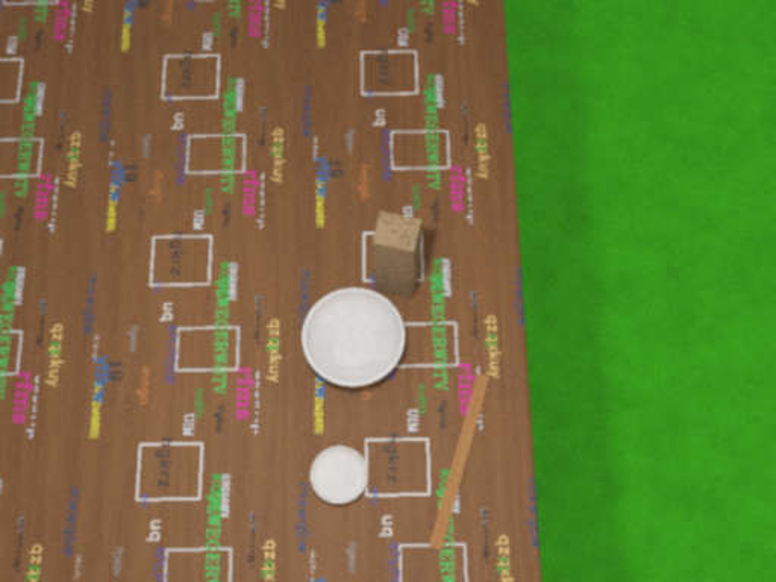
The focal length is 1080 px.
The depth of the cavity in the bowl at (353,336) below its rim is 3 centimeters.
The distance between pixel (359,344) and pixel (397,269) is 10 centimeters.
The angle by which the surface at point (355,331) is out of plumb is 88 degrees.
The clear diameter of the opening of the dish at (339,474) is 5 centimeters.
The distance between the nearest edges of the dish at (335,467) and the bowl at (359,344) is 6 centimeters.
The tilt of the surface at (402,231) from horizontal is 0 degrees.
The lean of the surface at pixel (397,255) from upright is 1 degree.
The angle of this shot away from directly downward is 21 degrees.
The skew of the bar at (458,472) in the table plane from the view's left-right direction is 73 degrees.
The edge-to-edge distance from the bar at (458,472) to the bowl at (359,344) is 8 centimeters.
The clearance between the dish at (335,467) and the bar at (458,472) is 7 centimeters.
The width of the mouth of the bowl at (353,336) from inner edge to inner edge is 9 centimeters.
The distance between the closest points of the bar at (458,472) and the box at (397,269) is 10 centimeters.
